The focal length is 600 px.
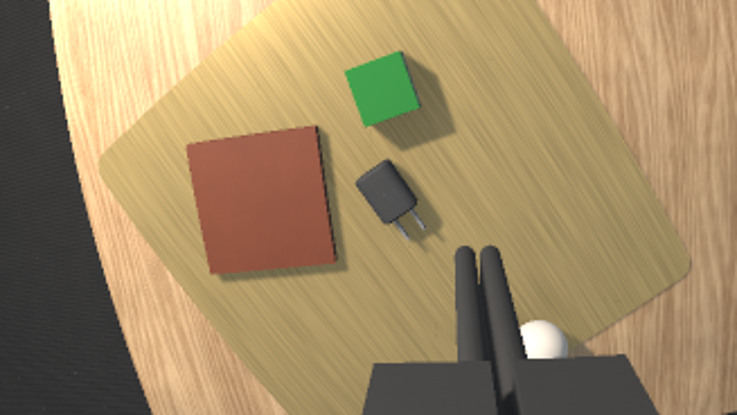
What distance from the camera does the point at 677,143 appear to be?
0.36 meters

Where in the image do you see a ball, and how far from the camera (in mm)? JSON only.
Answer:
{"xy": [544, 341], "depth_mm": 369}

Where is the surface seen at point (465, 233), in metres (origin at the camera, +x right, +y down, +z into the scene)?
(0.064, 0.017, 0.395)

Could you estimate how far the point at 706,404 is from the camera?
404 millimetres

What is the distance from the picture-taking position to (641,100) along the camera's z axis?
0.36 metres

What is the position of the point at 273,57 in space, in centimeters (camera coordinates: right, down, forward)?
(-6.3, -9.8, 38.4)

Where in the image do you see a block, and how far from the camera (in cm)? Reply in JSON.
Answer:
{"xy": [384, 89], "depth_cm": 35.7}

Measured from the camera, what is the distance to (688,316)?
39.0cm

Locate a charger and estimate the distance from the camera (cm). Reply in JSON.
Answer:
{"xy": [388, 195], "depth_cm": 37.5}

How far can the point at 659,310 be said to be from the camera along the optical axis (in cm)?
39.1

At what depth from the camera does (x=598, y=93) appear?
363 millimetres

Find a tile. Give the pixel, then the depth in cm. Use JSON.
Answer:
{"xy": [262, 201], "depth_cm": 39.8}

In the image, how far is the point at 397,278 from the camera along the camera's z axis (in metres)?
0.41

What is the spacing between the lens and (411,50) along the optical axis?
14.63 inches

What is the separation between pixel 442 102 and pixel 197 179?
0.566 feet
